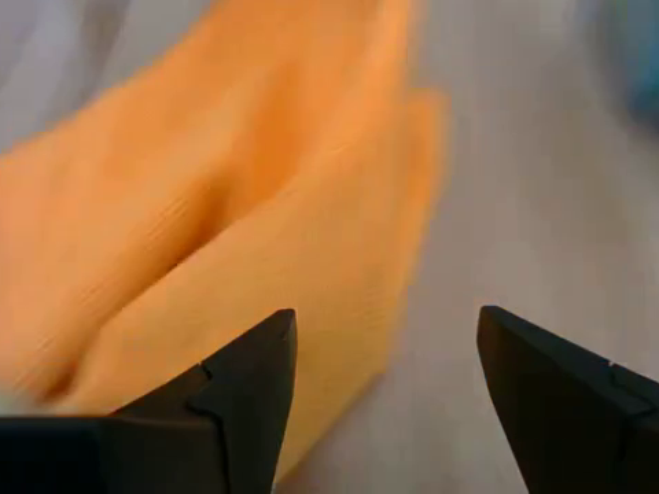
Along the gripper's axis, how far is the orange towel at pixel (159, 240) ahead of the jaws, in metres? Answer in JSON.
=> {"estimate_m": 0.056}
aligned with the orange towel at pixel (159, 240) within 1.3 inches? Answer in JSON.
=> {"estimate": false}
